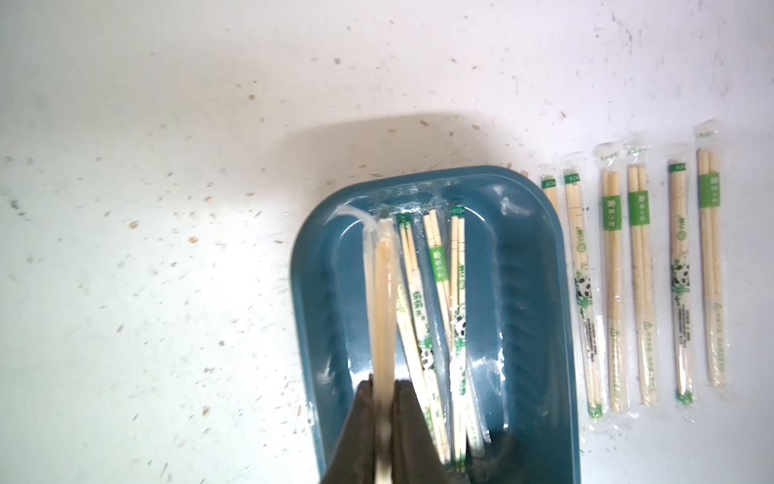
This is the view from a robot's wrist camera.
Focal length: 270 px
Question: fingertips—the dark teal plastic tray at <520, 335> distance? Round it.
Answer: roughly 0.16 m

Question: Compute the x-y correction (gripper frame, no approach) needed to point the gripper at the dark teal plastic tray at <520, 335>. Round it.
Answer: 0.11 m to the right, 0.07 m down

